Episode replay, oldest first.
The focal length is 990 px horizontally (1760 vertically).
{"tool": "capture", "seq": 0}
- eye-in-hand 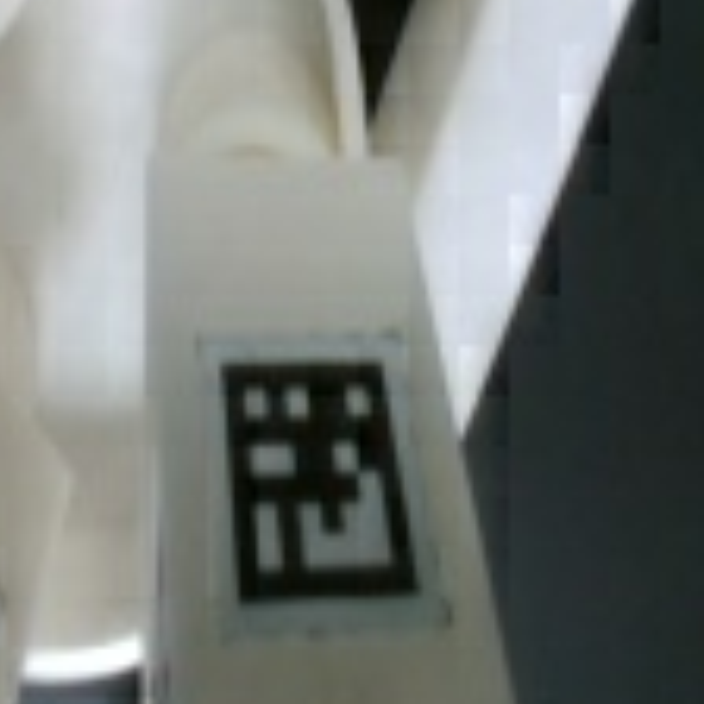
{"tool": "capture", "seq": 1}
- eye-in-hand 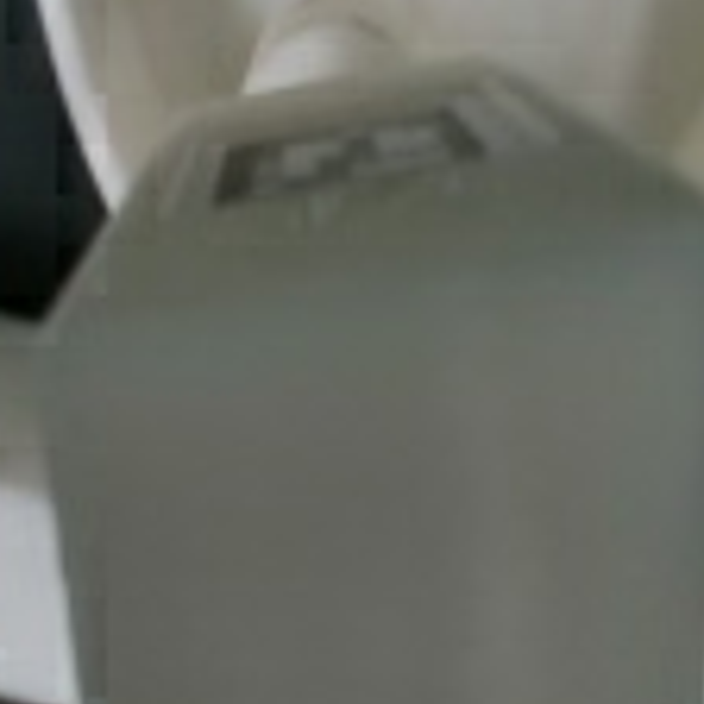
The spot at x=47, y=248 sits 165mm from the camera.
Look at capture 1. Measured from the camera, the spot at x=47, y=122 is 160mm away.
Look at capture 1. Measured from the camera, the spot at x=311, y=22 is 143mm away.
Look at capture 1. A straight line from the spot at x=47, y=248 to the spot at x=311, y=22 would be 53mm long.
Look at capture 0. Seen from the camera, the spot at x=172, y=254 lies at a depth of 126mm.
